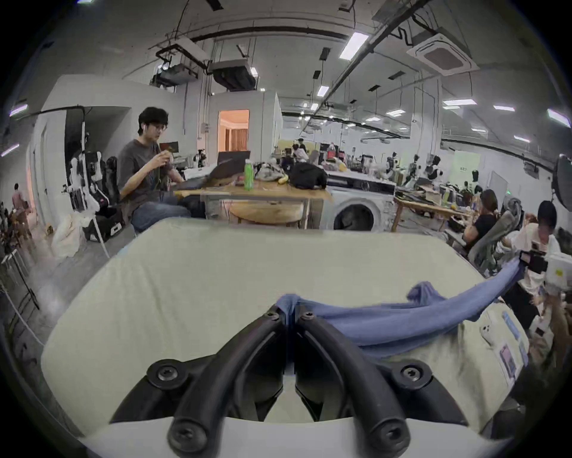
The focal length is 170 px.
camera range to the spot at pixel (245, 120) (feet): 16.4
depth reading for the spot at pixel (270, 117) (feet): 16.1
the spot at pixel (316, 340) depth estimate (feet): 0.2
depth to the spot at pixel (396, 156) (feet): 16.9
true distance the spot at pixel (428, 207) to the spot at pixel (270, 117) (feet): 18.0
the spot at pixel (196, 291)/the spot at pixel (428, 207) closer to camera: spot at pixel (196, 291)
